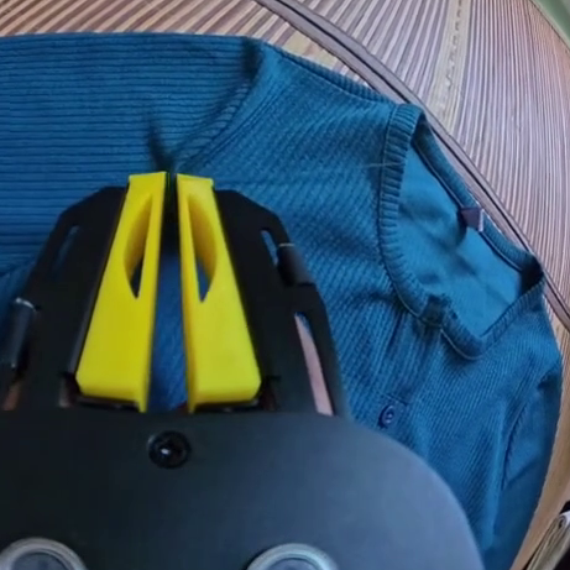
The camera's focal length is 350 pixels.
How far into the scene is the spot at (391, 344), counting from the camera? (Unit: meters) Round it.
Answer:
0.25 m.
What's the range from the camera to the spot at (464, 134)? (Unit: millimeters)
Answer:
The depth is 317 mm.
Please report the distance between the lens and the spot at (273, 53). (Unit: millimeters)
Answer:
Estimated at 205 mm.
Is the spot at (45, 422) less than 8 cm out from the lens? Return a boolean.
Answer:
True
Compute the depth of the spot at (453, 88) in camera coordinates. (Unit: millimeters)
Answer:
The spot at (453, 88) sits about 320 mm away.
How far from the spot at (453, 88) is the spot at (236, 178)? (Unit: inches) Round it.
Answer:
Looks like 11 in.
